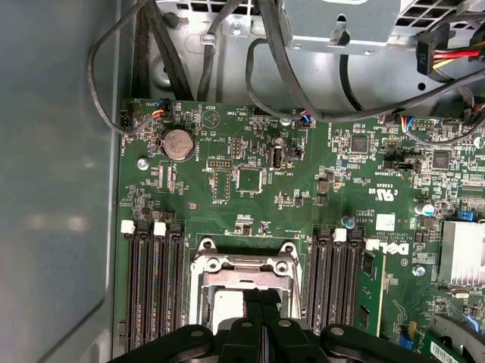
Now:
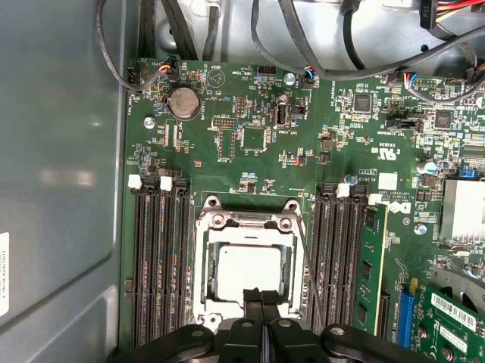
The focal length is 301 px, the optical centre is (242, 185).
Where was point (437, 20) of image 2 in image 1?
[434, 67]
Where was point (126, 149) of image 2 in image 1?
[120, 191]
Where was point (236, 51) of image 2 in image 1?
[232, 88]
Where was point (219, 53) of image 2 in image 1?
[214, 91]
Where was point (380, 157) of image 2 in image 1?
[378, 198]
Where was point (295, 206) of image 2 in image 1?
[291, 248]
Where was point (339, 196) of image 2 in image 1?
[336, 240]
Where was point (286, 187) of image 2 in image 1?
[282, 229]
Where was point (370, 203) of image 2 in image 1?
[367, 247]
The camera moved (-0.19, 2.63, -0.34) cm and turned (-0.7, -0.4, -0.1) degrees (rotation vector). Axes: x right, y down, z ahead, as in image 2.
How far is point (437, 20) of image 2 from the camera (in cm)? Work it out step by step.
Match in image 1: (434, 67)
Lens distortion: small
Without the rotation = (434, 67) rotated by (0.7, 0.4, 0.1) degrees = (438, 63)
Disparity in y = 63 - 20 = 43 px
Pixels from centre = 63 - 185 = -122 px
Depth = (focal length * move down - pixels from centre * move ahead) / disparity = (301 * 2.63 - (-122) * (-0.34)) / 43 = (791.63 - 41.48) / 43 = 750.15 / 43 = 17.4 cm
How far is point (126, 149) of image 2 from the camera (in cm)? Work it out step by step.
Match in image 1: (120, 191)
Lens distortion: small
Without the rotation = (120, 191) rotated by (0.7, 0.4, 0.1) degrees = (122, 187)
Disparity in y = 187 - 149 = 38 px
Pixels from centre = 187 - 185 = 2 px
Depth = (focal length * move down - pixels from centre * move ahead) / disparity = (301 * 2.63 - 2 * (-0.34)) / 38 = (791.63 - (-0.68)) / 38 = 792.31 / 38 = 20.9 cm
